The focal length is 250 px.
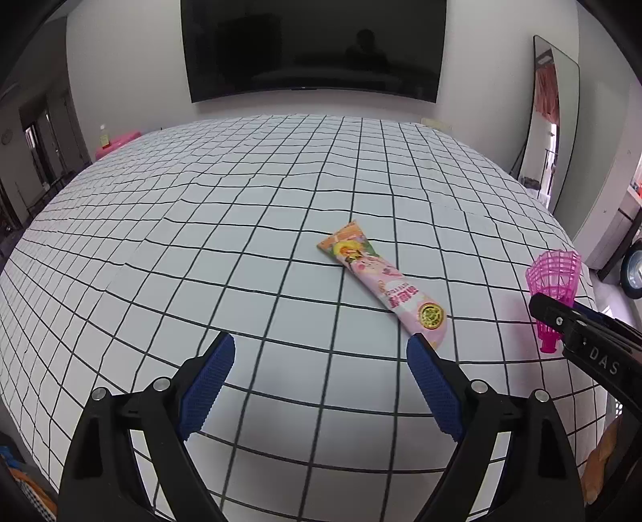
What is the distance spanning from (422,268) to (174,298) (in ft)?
0.725

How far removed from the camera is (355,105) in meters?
1.127

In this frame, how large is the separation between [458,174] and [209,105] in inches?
59.49

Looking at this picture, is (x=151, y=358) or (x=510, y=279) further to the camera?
(x=510, y=279)

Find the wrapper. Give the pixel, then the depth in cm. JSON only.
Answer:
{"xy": [385, 281], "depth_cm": 17.4}

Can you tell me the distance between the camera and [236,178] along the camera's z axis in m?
0.318

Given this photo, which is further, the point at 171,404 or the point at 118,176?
the point at 118,176

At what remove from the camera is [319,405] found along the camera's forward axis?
13.5 cm

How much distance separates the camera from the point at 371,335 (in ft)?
0.551

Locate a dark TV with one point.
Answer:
(313, 48)

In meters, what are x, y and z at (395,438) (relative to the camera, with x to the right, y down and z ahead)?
(0.045, 0.103, 0.119)

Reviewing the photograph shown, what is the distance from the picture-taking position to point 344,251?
19.7 centimetres

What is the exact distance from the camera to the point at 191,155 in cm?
39.4

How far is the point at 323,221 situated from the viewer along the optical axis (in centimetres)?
25.0

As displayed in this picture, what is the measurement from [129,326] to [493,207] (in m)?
0.456

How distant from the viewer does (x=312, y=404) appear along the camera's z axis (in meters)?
0.136

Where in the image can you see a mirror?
[554, 121]

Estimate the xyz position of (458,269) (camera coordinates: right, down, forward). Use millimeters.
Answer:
(131, 0, 208)

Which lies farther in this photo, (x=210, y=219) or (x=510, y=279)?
(x=210, y=219)

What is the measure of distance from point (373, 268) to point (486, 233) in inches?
6.96
